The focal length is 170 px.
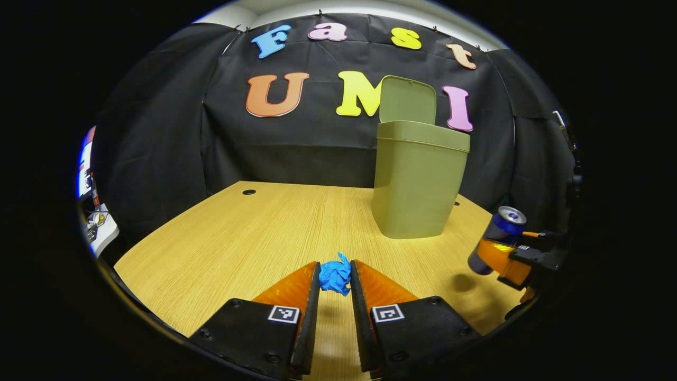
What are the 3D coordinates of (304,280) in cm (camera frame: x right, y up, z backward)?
(-2.4, -7.2, -11.0)

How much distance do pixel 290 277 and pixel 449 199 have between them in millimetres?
358

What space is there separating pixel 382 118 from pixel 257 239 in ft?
1.524

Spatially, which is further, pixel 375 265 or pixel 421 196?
pixel 421 196

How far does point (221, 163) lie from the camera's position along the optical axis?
26.20 inches

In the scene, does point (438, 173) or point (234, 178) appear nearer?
point (438, 173)

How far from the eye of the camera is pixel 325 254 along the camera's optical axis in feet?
0.970

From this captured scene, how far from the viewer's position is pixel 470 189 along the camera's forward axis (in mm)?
678

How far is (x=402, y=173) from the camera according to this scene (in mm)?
302

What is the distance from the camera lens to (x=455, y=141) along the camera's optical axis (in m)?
0.258

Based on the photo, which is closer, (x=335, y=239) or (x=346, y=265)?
(x=346, y=265)

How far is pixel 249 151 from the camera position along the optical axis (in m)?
0.660

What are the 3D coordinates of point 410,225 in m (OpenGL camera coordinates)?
(0.163, -0.075, -0.341)

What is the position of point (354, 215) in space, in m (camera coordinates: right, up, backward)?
(0.049, -0.063, -0.456)

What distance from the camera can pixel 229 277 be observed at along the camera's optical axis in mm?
206

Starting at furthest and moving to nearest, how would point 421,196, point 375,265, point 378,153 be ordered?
1. point 378,153
2. point 421,196
3. point 375,265

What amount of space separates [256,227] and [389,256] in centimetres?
29.9

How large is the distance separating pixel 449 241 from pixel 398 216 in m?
0.167

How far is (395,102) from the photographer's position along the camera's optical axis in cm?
38.9

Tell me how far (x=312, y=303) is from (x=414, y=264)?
0.258m

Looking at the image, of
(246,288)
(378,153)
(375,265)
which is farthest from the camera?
(378,153)

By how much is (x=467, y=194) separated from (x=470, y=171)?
5.50 inches

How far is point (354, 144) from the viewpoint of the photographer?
68.8 centimetres
